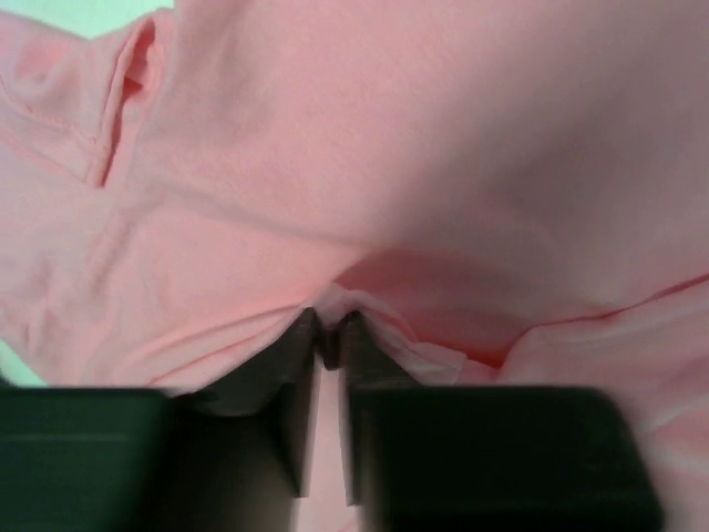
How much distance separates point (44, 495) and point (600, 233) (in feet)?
0.47

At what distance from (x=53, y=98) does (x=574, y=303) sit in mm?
213

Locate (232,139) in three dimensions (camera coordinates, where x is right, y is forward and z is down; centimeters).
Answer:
(-4.1, 15.7, -4.7)

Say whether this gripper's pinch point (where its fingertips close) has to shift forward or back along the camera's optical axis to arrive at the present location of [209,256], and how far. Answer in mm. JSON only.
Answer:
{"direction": "forward", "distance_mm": 37}

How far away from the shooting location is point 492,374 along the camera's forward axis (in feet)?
0.54

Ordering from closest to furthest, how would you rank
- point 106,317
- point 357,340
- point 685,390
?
point 357,340 < point 685,390 < point 106,317

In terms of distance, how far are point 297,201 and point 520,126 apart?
7.8 cm

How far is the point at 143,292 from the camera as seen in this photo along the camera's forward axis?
210 millimetres

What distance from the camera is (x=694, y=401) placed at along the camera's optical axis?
0.14 meters

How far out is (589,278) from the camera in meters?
0.14

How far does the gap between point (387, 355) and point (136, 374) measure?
0.19m

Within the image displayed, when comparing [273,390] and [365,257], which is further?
[365,257]

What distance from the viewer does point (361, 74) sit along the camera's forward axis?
0.439 ft

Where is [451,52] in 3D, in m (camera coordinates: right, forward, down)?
(0.030, 0.123, -0.062)

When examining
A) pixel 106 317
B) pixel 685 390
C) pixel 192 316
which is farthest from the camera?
pixel 106 317

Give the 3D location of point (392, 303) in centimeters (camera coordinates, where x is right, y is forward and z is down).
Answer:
(1.8, 16.5, 1.2)

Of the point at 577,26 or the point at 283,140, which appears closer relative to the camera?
the point at 577,26

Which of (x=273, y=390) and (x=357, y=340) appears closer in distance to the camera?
(x=273, y=390)

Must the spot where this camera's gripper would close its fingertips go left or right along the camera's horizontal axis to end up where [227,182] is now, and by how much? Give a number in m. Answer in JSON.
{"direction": "left", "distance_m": 0.040}

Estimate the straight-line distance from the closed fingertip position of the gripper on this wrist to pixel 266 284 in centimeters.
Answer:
4.4

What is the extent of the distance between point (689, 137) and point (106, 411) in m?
0.14

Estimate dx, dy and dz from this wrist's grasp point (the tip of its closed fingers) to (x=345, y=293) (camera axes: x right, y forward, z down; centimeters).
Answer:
(0.5, 1.5, -0.8)

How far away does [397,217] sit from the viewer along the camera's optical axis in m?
0.15

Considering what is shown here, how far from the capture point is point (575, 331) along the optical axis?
145mm

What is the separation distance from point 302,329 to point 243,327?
3.42 inches

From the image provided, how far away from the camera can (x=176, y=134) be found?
6.46 inches

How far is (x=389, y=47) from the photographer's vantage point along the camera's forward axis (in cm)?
12.8
